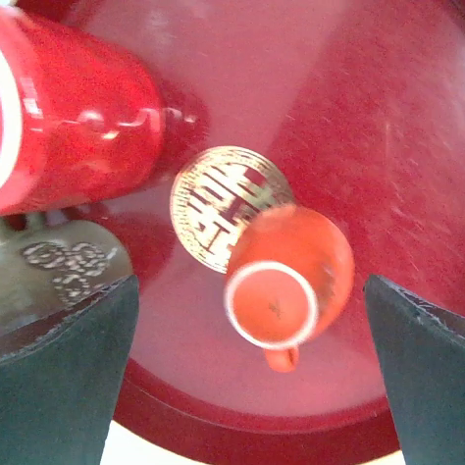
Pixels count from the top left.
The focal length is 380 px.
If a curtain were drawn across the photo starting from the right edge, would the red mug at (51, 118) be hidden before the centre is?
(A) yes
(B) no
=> B
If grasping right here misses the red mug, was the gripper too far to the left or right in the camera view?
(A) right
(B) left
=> A
